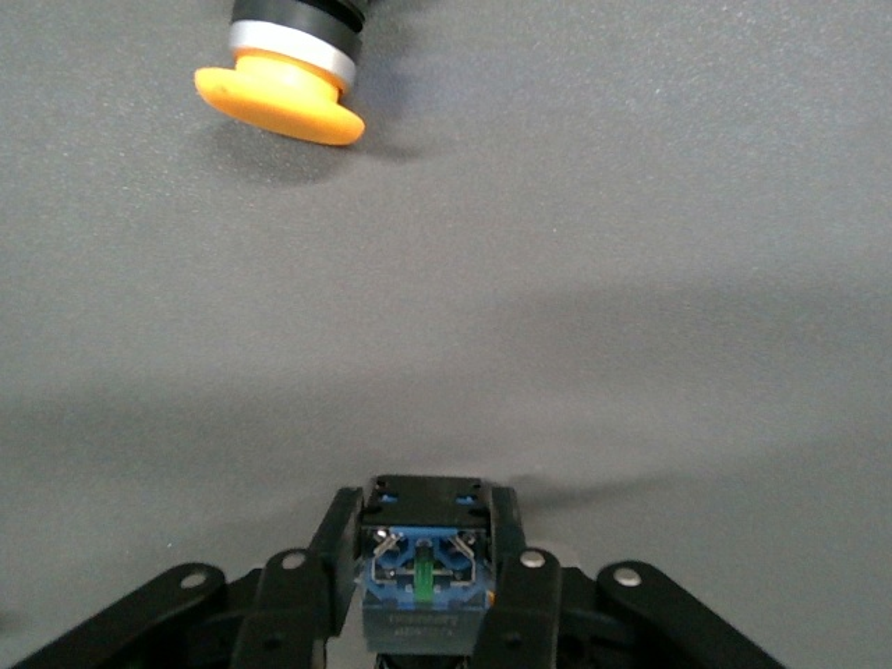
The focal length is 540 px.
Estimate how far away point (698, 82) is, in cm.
14.4
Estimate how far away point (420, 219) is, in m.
0.151
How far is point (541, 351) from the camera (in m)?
0.158
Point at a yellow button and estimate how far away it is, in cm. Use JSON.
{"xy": [273, 91], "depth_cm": 11.6}
